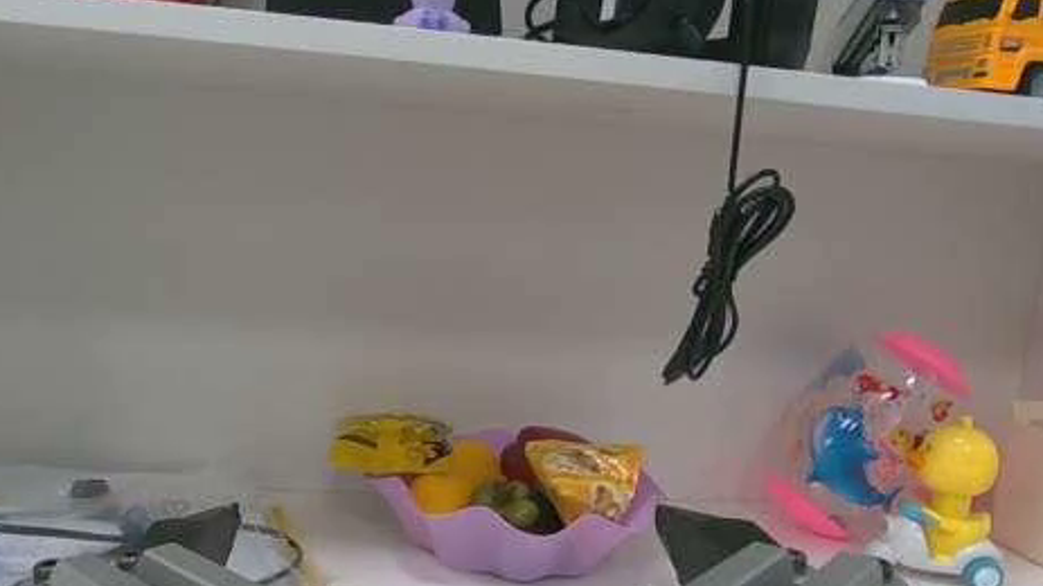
[INFO] range to the plastic toy at [940, 537]: 25.2 inches
[INFO] the small yellow packet at [584, 476] width across: 2.6 inches
